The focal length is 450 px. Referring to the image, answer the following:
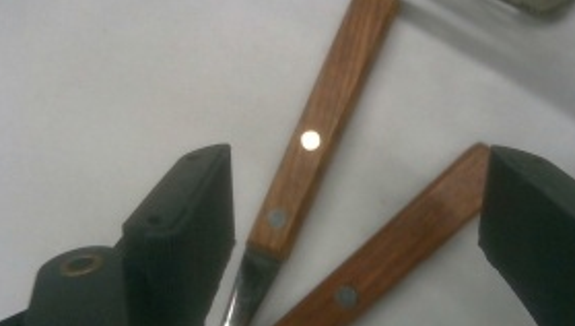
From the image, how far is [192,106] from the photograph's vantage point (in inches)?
6.62

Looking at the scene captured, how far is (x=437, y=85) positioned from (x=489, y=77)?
1.7 centimetres

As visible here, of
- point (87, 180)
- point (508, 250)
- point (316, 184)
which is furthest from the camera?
point (87, 180)

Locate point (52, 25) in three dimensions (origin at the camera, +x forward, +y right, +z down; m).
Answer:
(0.192, -0.099, -0.058)

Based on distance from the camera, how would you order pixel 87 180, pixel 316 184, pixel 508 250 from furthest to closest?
pixel 87 180
pixel 316 184
pixel 508 250

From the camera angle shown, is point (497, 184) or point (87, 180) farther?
point (87, 180)

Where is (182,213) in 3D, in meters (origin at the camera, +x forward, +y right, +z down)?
(0.074, -0.017, 0.008)

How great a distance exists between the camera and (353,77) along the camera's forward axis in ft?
0.48

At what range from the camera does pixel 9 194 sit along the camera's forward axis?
0.574 ft

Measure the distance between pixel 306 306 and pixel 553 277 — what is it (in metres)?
0.07

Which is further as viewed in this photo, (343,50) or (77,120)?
(77,120)

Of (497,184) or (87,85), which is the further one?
(87,85)

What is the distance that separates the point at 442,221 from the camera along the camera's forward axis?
0.13 meters

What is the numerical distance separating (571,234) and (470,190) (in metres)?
0.06

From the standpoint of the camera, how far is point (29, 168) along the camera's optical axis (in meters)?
0.18

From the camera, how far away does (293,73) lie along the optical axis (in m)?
0.16

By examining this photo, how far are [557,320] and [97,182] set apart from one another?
15.0 cm

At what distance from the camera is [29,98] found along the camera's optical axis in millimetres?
185

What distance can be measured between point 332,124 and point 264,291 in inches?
2.21

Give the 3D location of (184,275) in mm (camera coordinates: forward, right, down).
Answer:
(72, -16, 17)

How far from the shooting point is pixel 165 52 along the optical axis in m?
0.18

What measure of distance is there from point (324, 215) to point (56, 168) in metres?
0.10

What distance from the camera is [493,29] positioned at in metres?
0.15
